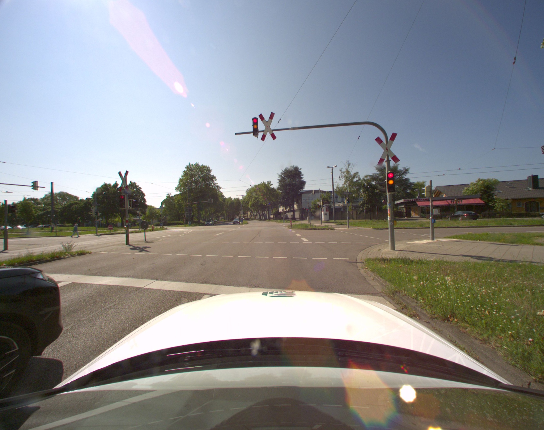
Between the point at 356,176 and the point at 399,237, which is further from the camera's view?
the point at 356,176

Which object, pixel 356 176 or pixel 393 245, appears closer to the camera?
pixel 393 245

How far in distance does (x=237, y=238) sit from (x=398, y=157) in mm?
10479

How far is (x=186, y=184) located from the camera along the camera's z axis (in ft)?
171

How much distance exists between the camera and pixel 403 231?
51.5 feet

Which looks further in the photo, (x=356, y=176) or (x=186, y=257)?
(x=356, y=176)

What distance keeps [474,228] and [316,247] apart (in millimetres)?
14943

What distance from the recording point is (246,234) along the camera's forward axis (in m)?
16.9

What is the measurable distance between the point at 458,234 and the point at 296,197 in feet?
180

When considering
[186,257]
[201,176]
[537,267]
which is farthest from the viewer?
[201,176]

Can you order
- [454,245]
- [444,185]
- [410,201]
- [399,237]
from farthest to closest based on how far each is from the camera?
[444,185] → [410,201] → [399,237] → [454,245]

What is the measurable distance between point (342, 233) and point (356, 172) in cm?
3527

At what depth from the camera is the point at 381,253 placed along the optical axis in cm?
759

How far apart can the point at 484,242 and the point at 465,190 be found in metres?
41.0

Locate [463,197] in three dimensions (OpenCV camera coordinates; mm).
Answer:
(34927, -2897, 37791)

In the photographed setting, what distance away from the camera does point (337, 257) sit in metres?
7.01

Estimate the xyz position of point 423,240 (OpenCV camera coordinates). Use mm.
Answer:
(7924, 1412, 10912)

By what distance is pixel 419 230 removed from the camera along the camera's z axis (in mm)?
15535

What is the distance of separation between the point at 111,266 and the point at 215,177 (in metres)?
58.6

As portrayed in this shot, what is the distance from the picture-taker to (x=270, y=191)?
2401 inches

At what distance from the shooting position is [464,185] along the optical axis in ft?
154

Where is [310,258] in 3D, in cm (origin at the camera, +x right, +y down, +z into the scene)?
(121, 155, 706)

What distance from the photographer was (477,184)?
38140mm
